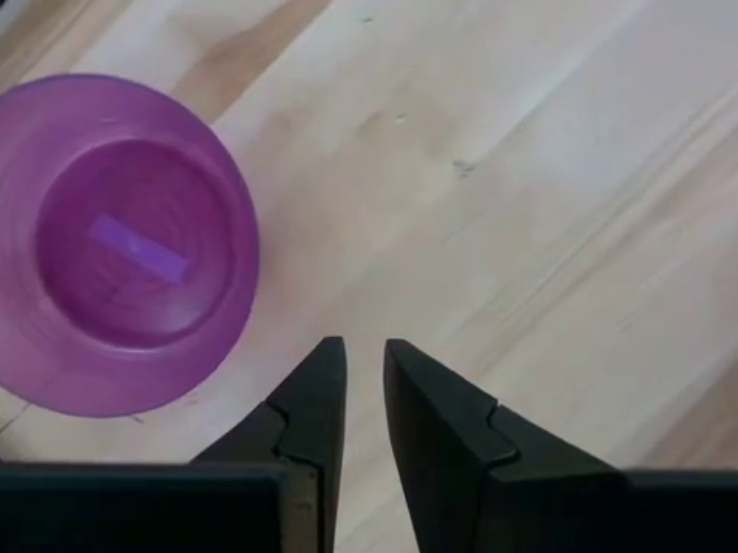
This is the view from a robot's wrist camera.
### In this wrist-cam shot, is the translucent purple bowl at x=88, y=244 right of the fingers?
no

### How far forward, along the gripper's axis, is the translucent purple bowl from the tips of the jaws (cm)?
~12.3 centimetres

